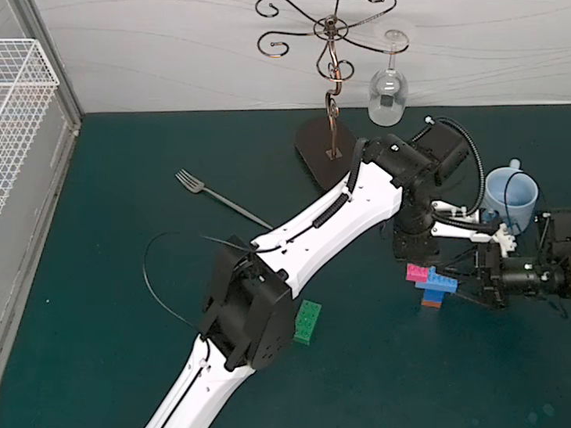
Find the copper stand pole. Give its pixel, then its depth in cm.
(331, 32), 91.6 cm
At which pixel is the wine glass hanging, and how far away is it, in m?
(389, 95), 1.003 m
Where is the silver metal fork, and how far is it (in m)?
(190, 181), 1.133 m
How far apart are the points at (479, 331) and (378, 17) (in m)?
0.535
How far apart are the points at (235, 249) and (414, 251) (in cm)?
30.8
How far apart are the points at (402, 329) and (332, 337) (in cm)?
11.7
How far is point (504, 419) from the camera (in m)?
0.845
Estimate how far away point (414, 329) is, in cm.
94.3
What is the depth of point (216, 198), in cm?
110.8
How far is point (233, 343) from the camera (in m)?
0.607
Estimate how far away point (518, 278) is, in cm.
85.8
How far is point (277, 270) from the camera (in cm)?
57.9
